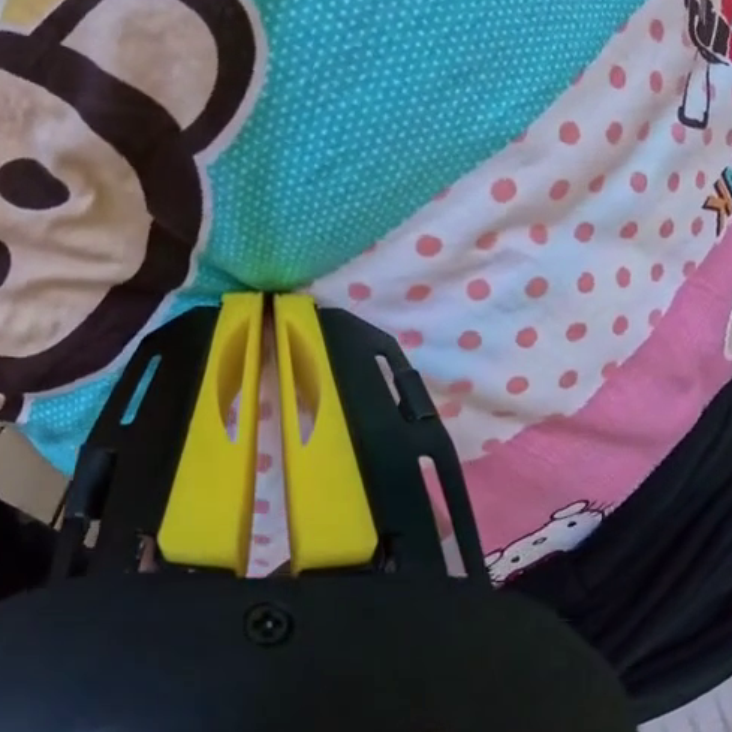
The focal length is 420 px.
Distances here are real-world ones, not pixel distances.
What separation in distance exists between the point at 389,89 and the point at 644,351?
6.40 inches

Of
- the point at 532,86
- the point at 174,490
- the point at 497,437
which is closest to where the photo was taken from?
the point at 174,490

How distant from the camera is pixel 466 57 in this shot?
0.318 ft

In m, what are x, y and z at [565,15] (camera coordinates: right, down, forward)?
(0.068, -0.100, 0.094)

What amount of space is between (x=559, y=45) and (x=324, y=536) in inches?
5.64

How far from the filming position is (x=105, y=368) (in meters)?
0.134

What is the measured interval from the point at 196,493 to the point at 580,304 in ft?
0.500

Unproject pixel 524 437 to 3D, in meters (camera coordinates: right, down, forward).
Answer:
(0.073, 0.033, 0.189)

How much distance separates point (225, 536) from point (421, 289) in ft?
0.346

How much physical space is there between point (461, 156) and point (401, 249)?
3.5 centimetres

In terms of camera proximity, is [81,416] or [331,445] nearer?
[331,445]

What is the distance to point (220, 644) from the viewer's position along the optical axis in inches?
1.78

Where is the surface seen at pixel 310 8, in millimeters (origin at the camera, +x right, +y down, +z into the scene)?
(-9, -87, 79)

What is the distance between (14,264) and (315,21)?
4.84 inches

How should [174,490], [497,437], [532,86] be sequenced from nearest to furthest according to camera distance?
1. [174,490]
2. [532,86]
3. [497,437]

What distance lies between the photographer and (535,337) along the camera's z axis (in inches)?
6.25

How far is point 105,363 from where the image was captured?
0.437ft

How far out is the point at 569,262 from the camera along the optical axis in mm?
151

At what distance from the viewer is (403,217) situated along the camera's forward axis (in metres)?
0.129

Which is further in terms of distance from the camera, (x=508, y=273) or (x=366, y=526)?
(x=508, y=273)

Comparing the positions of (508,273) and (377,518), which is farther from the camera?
(508,273)

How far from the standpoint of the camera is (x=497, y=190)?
5.10 inches

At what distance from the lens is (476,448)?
18.7 centimetres
